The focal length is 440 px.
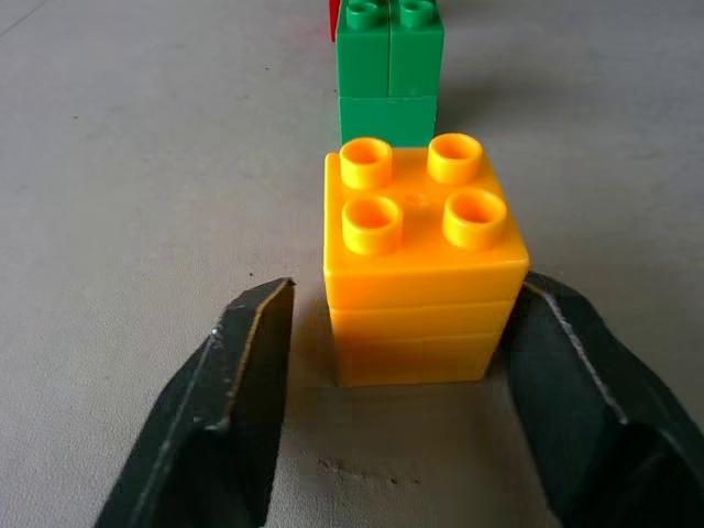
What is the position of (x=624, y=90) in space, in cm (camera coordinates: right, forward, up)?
(9.9, 15.6, 6.4)

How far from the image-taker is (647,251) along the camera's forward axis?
110mm

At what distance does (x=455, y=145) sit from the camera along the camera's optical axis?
86 millimetres

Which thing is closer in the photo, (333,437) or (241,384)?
(241,384)

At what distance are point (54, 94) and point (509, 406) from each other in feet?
0.684

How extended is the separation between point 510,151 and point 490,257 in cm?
8.1

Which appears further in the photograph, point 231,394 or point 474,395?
point 474,395

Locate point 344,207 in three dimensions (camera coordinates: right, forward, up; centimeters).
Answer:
(-0.1, 7.4, 1.0)

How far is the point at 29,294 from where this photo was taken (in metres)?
0.112

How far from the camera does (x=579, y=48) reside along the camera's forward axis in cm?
17.6

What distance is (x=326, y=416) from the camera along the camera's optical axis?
9.0 cm

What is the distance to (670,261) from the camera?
0.352 feet

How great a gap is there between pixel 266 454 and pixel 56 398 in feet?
0.183

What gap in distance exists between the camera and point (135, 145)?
15.3cm

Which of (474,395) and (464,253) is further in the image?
(474,395)

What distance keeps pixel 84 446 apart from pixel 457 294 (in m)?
0.080

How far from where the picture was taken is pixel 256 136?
15.2cm

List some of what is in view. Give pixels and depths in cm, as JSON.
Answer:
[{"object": "yellow brick", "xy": [420, 270], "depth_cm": 6.9}]
